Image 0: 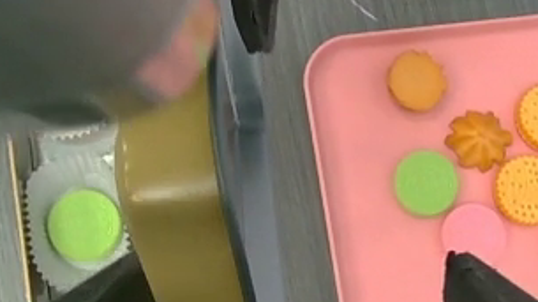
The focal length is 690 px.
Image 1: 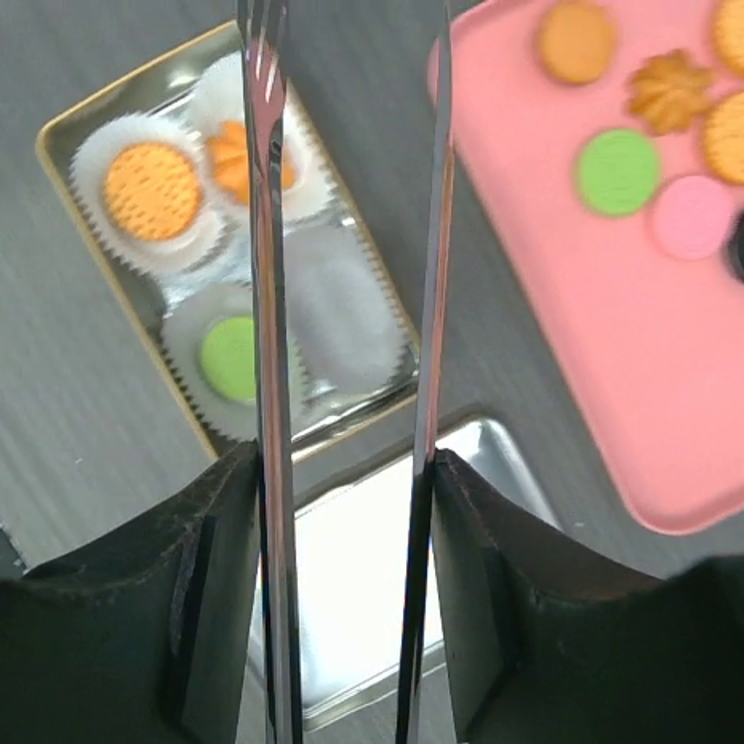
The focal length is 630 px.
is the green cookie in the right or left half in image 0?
Right

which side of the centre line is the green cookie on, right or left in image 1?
Right

